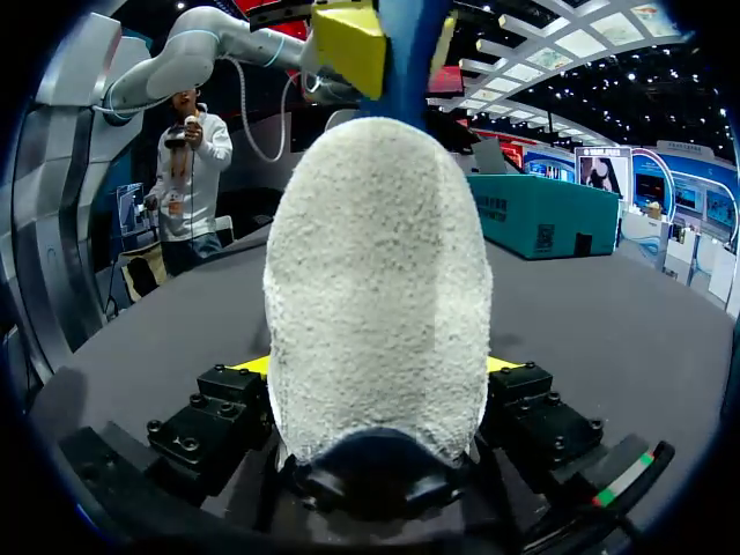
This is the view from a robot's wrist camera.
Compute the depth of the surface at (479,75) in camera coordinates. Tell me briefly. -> Depth: 4.009 metres.
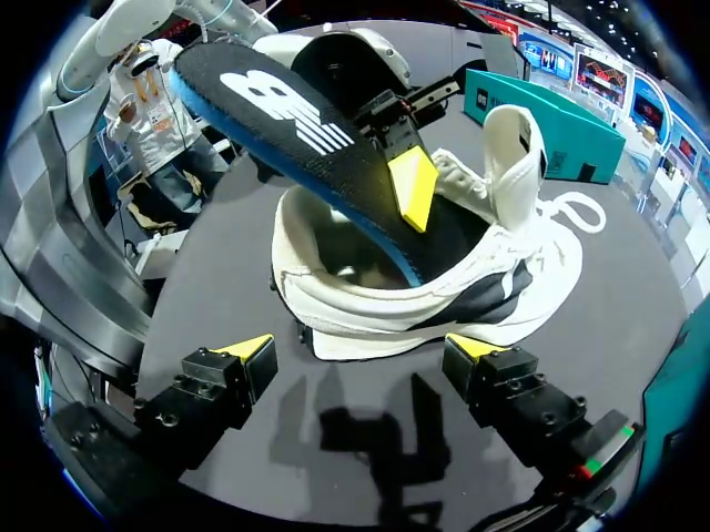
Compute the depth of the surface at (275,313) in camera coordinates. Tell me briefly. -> Depth: 0.214 metres.
